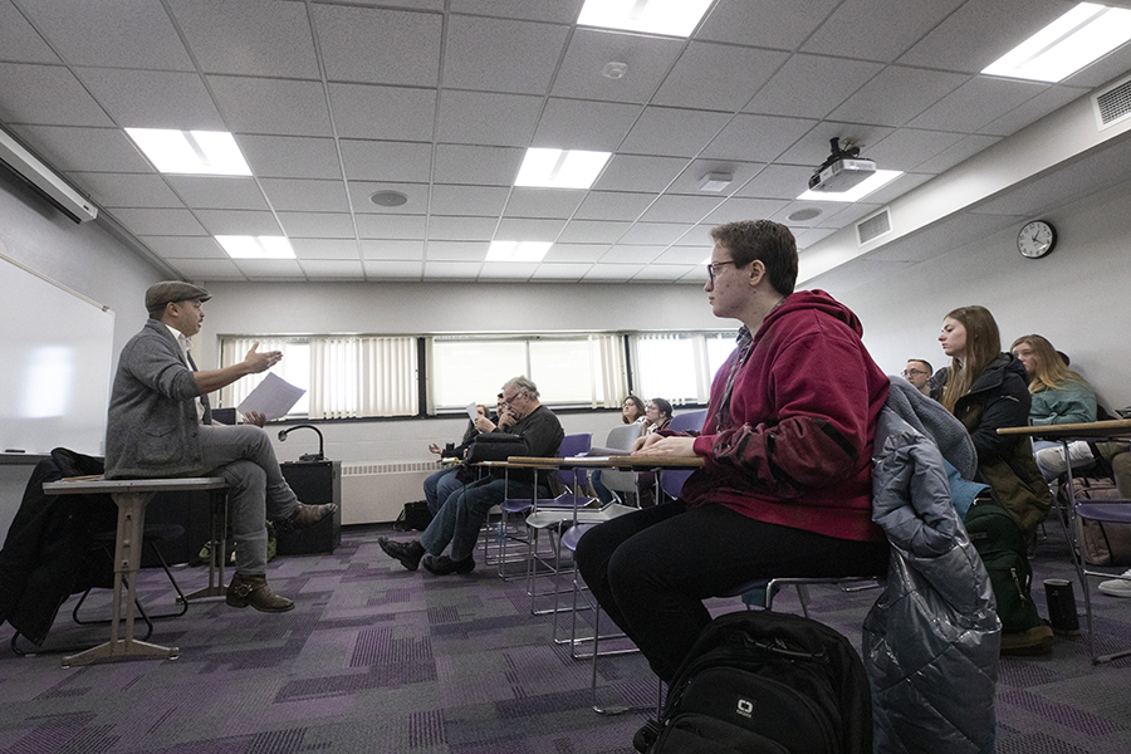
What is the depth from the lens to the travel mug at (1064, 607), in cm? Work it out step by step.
Edges: (1057, 578), (1066, 636)
True size across the view ≈ 20.3 cm
Size in pixels = √((1066 − 1057)² + (636 − 578)²) = 59 px
Focal length ≈ 590 px
Distance = focal length × true size / size in pixels = 590 × 20.3 / 59 = 203.0 cm
